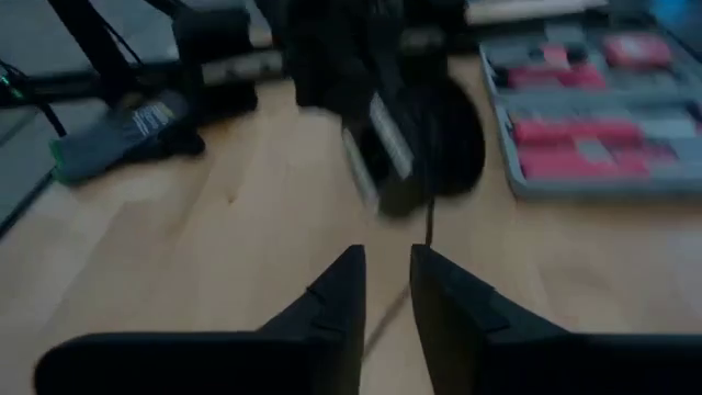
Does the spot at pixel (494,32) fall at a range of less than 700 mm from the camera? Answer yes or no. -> Yes
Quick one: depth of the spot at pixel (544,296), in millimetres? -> 246
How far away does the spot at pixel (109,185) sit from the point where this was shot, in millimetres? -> 405
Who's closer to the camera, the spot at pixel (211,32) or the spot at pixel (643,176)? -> spot at pixel (211,32)
